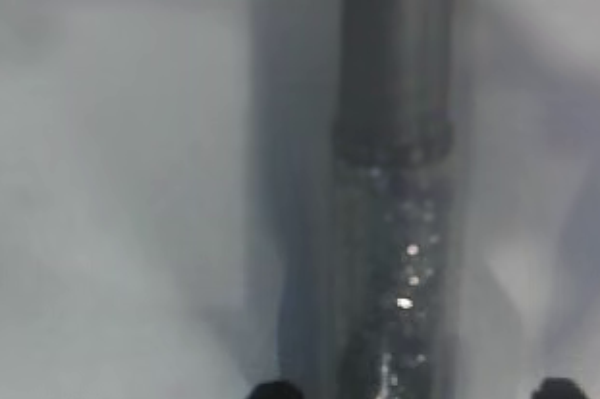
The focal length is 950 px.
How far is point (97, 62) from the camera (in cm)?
10.7
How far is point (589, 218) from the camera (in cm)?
12.1
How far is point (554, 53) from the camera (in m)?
0.113
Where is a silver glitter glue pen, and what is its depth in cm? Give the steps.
Position in the image: (394, 132)
Endpoints: (333, 268), (449, 271)
Size in the image = sqrt((449 - 333)^2 + (271 - 268)^2) = 116 px
Real size ≈ 1.4 cm
Distance = focal length * real size / size in the image = 950 * 1.4 / 116 = 11.5 cm
